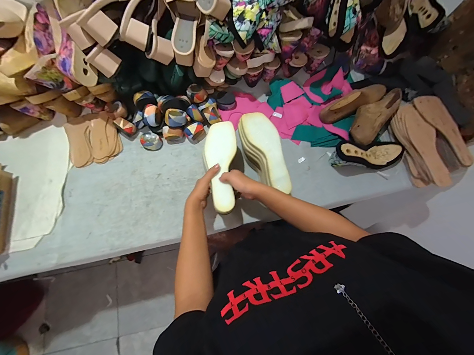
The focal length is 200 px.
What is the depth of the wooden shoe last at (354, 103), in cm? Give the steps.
Edge pixels: (319, 119), (384, 85)
True size ≈ 23.5 cm
Size in pixels = √((384 - 319)² + (119 - 85)²) = 73 px
Depth = focal length · true size / size in pixels = 200 · 23.5 / 73 = 64.4 cm
